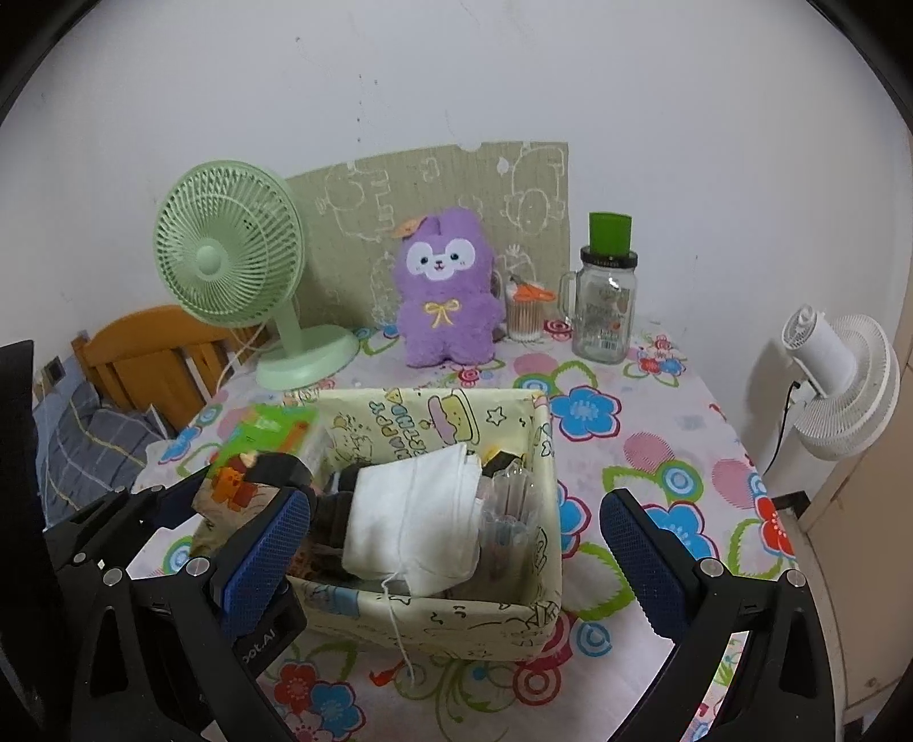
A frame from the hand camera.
- If the green desk fan were in the middle of the frame, which direction, right or left, would the camera turn to put the green lid there instead?
= right
- If the two objects switched spots, which would shift right in the camera's view, the green lid or the green desk fan?
= the green desk fan
- To describe the purple plush toy compared to the green lid in real life, which word is inaccurate, bigger or smaller?
= smaller
- Is a small cleared corner of the counter enough for the purple plush toy if it's enough for the green lid?
= no
